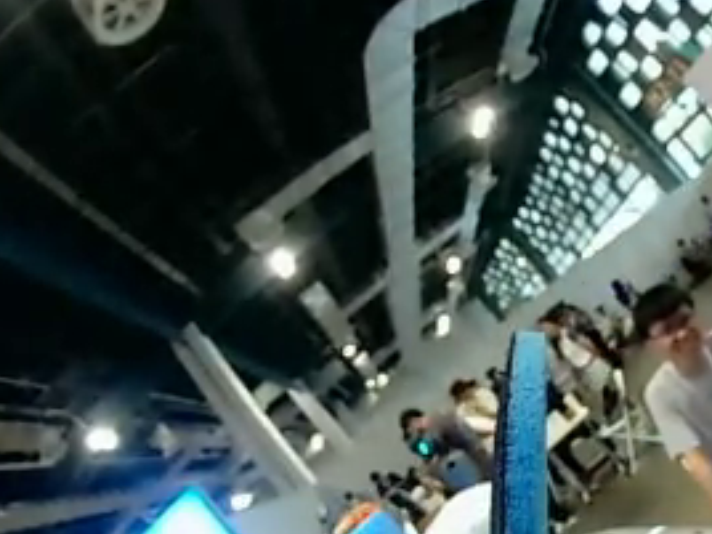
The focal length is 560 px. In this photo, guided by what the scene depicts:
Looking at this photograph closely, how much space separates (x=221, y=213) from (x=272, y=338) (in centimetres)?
250.4

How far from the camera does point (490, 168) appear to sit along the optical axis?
775.8cm

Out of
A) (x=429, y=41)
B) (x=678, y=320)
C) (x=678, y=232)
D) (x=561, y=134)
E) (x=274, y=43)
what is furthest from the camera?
(x=561, y=134)

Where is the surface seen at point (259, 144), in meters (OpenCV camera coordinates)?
(-1.040, -1.275, 5.665)

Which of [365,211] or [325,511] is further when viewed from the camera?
[365,211]

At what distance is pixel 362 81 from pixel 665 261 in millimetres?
4430

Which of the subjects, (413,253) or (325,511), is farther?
(413,253)

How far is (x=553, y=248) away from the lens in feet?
24.413

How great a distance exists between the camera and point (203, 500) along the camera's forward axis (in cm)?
187.1

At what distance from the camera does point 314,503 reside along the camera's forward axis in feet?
19.786

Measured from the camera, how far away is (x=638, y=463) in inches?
158.34

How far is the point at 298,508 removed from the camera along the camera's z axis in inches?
233.70

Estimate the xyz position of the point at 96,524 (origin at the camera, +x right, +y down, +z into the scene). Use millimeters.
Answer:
(-3947, 3195, 6828)

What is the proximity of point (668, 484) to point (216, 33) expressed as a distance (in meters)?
5.073

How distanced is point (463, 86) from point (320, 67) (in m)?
2.022

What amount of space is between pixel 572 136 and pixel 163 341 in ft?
19.465

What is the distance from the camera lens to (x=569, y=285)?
270.51 inches

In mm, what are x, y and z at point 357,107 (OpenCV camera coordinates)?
(-73, -1738, 5990)

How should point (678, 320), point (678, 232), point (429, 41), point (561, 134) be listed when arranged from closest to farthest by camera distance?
point (678, 320), point (429, 41), point (678, 232), point (561, 134)

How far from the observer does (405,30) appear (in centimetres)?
532.0

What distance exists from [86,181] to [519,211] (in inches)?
220.09

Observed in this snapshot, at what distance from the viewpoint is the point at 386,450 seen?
6.848 meters

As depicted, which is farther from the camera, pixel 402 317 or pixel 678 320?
pixel 402 317
